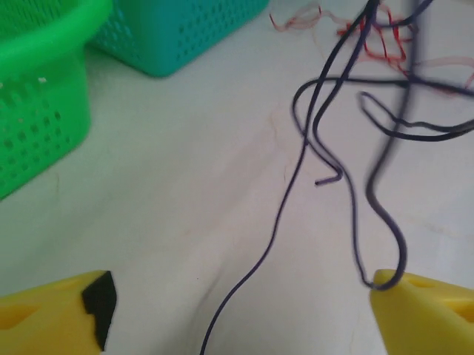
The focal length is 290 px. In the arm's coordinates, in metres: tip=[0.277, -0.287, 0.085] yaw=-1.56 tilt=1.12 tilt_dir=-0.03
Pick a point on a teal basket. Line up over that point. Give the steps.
Teal basket: pixel (157, 36)
Going straight down, the gripper lands at: (231, 329)
Error right in the picture ≈ -0.061 m
Error up in the picture ≈ 0.187 m
Picture right, in the arm's axes = (cos(yaw), sin(yaw)) = (cos(-1.56), sin(-1.56)) = (0.011, -1.000)
Picture up, in the arm's axes = (-sin(yaw), cos(yaw)) = (1.000, 0.011)
Move = error right × picture right + error up × picture up = -0.061 × (0.011, -1.000) + 0.187 × (1.000, 0.011) = (0.186, 0.063) m
Goal = tip + move = (0.277, -0.287) + (0.186, 0.063) = (0.463, -0.224) m
Distance to move = √(0.186² + 0.063²) = 0.196 m
Already lined up (within 0.02 m)? 0.196 ≥ 0.02, so no
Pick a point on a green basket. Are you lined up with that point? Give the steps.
Green basket: pixel (45, 120)
Going straight down, the gripper lands at: (231, 329)
Error right in the picture ≈ -0.107 m
Error up in the picture ≈ 0.093 m
Picture right, in the arm's axes = (cos(yaw), sin(yaw)) = (cos(-1.56), sin(-1.56)) = (0.011, -1.000)
Picture up, in the arm's axes = (-sin(yaw), cos(yaw)) = (1.000, 0.011)
Move = error right × picture right + error up × picture up = -0.107 × (0.011, -1.000) + 0.093 × (1.000, 0.011) = (0.092, 0.108) m
Goal = tip + move = (0.277, -0.287) + (0.092, 0.108) = (0.369, -0.179) m
Distance to move = √(0.092² + 0.108²) = 0.142 m
Lined up (within 0.02 m)? 0.142 ≥ 0.02, so no
